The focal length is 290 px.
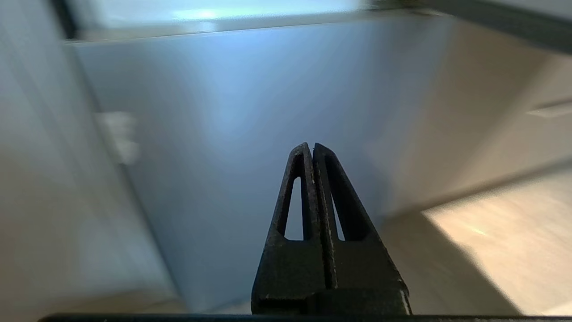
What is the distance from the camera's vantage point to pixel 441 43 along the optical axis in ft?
1.762

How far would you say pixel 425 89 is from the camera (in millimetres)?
596

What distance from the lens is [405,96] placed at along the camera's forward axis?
0.586m

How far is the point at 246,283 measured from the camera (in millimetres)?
822

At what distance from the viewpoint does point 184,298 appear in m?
0.782

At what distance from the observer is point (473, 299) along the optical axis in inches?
32.04

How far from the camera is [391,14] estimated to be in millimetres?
480

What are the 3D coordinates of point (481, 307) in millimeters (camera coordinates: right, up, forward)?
(543, -415, 800)

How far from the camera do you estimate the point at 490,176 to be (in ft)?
3.122

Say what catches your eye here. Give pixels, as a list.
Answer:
- low blue-grey panel (232,134)
- tan floor (500,242)
